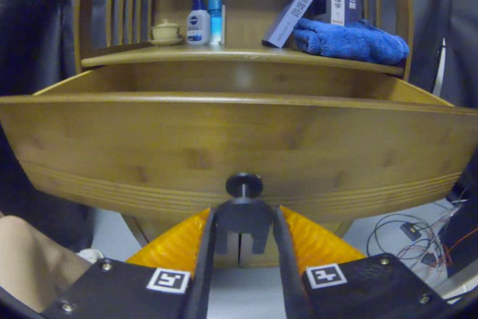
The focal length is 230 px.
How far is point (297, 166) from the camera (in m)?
0.17
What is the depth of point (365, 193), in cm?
18.6
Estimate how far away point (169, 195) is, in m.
0.19
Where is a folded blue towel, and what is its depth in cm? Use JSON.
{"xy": [352, 42], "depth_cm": 28.8}
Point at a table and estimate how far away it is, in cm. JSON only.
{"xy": [209, 54], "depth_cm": 30.9}
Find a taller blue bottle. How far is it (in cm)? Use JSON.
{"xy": [215, 17], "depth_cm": 53.3}
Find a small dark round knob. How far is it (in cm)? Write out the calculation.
Position in the image: (244, 184)
Edge pixels: (225, 185), (262, 185)
Size in the image = 262 - 225 = 37 px
Actual size ≈ 2.8 cm
Distance = focal length * actual size / size in the image = 230 * 2.8 / 37 = 17.4 cm
